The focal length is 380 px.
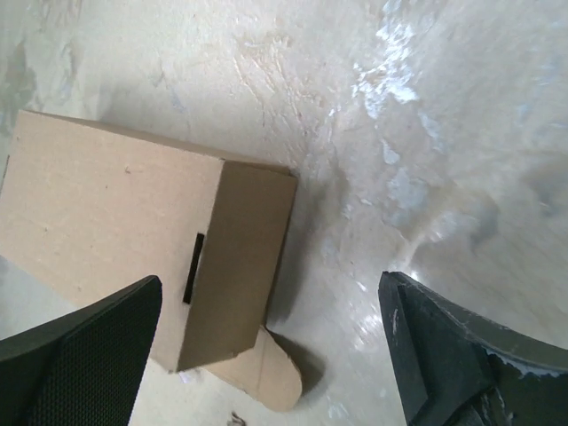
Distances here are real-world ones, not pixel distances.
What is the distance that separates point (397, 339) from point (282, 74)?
13.2 cm

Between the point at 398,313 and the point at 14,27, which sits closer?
the point at 398,313

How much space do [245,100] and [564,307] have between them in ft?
0.552

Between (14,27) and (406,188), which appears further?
(14,27)

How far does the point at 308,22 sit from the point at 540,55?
0.097 metres

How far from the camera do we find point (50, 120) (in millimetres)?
220

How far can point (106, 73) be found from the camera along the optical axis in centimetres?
27.1

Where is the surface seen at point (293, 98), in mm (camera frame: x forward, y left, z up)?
(186, -5, 55)

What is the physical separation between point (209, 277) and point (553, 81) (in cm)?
14.6

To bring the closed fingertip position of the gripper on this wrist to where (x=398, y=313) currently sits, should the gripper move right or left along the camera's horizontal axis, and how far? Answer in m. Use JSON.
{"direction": "right", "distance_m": 0.041}

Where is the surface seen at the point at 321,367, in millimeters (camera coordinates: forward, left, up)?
(198, -20, -81)

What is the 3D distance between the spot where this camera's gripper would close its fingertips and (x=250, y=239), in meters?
0.033

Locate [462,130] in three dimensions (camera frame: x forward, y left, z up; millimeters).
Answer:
(144, -69, 32)

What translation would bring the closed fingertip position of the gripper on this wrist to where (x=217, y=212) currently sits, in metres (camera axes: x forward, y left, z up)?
(0.006, 0.023, 0.026)

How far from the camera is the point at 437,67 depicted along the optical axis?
14.6 centimetres

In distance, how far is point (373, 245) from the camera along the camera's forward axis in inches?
6.77

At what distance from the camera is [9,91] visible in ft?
1.187

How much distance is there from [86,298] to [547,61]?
22.1 cm

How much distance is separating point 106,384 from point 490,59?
161 millimetres

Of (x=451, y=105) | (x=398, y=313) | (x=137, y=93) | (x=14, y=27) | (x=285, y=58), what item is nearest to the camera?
(x=398, y=313)

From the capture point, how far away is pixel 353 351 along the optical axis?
18.5cm

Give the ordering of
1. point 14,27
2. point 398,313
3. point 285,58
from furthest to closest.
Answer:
point 14,27, point 285,58, point 398,313

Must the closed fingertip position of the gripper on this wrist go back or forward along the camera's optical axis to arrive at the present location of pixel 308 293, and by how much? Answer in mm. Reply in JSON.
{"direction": "forward", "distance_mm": 48}

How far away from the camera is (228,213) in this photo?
15.9 cm

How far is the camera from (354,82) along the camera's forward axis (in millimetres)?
167

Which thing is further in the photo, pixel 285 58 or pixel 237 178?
pixel 285 58

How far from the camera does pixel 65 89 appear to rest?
30.5cm
